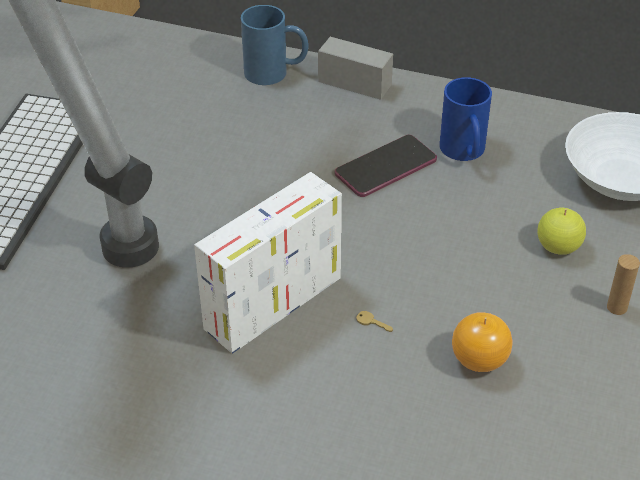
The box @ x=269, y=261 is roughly 0.21 metres across.
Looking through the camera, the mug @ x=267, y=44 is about 1.80 metres away.
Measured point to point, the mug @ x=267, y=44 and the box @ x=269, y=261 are 0.52 metres apart.
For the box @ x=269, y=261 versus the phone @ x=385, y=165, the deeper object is the phone.
